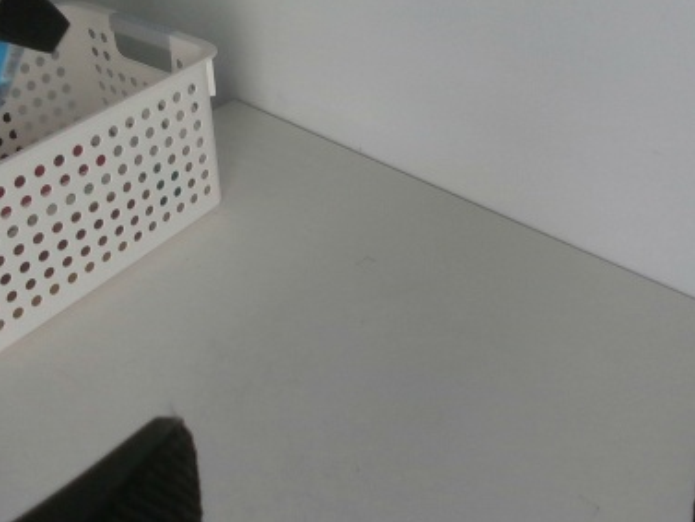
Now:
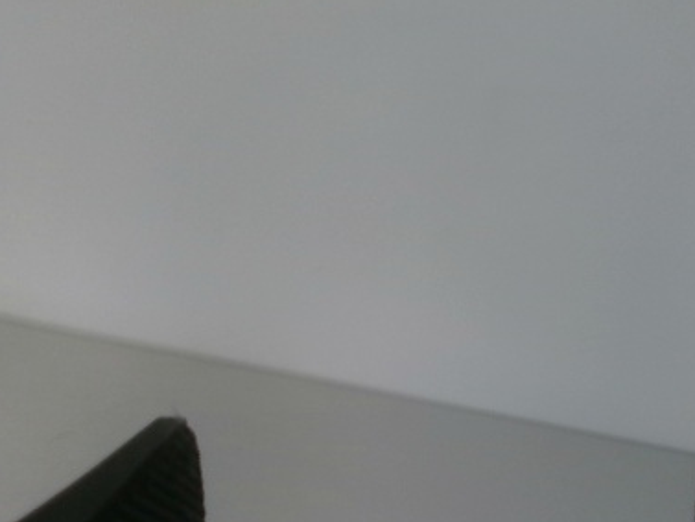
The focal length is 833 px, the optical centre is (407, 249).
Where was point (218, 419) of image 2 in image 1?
[520, 280]
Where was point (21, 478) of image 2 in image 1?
[327, 291]
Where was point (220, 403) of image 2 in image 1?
[523, 263]
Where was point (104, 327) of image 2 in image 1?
[415, 160]
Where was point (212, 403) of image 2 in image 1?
[516, 261]
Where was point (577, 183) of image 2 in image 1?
out of view
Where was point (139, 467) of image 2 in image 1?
on the gripper
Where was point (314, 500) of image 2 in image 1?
[616, 390]
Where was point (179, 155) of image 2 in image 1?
out of view
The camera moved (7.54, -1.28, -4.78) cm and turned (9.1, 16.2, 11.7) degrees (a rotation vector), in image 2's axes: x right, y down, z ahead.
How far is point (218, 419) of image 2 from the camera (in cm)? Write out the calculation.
Same point in image 1: (520, 280)
Lens distortion: small
With the camera's turn undone = (520, 280) rotated by (-9.1, -16.2, -11.7) degrees = (302, 415)
Parallax in x = 302 - 218 = 84 px
Pixels from centre = 302 - 407 = -105 px
Depth = (focal length × move right - pixels from centre × move ahead) / parallax = (833 × 7.54 - (-105) × (-4.78)) / 84 = (6280.82 - 501.9) / 84 = 5778.92 / 84 = 68.8 cm
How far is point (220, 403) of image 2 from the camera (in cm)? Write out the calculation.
Same point in image 1: (523, 263)
Lens distortion: small
With the camera's turn undone = (523, 263) rotated by (-9.1, -16.2, -11.7) degrees = (301, 397)
Parallax in x = 301 - 220 = 81 px
Pixels from centre = 301 - 407 = -106 px
Depth = (focal length × move right - pixels from centre × move ahead) / parallax = (833 × 7.54 - (-106) × (-4.78)) / 81 = (6280.82 - 506.68) / 81 = 5774.14 / 81 = 71.3 cm
